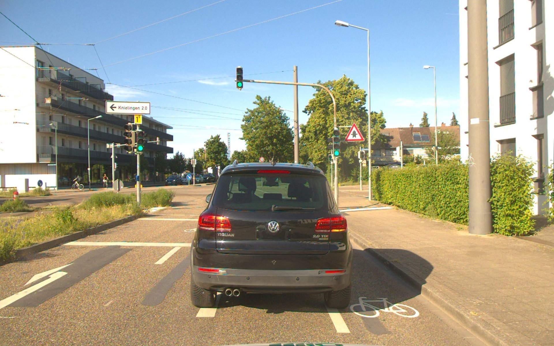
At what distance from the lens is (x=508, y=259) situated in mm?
7606

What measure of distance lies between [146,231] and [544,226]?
32.6ft

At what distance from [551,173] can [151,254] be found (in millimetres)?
7474

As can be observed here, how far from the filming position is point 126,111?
19.1m

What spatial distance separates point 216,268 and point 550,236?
26.7 feet

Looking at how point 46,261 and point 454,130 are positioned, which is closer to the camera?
point 46,261

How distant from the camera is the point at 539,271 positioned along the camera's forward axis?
6698 millimetres

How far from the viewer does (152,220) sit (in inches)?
600

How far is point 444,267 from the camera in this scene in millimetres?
7195

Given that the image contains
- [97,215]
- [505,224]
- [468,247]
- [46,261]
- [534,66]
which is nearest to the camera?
[46,261]

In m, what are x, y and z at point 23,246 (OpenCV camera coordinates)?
(-4.85, 1.36, 8.74)

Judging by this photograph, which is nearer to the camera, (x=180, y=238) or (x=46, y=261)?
(x=46, y=261)

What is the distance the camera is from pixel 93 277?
6.86 meters

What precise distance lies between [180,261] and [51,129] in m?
58.2

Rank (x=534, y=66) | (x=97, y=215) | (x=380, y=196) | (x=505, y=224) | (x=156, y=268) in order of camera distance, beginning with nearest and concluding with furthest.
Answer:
(x=156, y=268), (x=505, y=224), (x=97, y=215), (x=534, y=66), (x=380, y=196)

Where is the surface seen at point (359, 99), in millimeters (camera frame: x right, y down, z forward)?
(8515, -7310, 50755)

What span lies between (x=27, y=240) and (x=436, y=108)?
27799 millimetres

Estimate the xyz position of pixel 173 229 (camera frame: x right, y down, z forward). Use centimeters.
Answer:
(-298, 156, 1286)

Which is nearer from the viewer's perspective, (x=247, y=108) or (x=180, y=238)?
(x=180, y=238)

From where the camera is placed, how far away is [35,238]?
9.87m

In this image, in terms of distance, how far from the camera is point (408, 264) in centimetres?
749

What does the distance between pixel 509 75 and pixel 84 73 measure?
6469 cm

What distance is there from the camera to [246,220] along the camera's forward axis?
15.5 ft
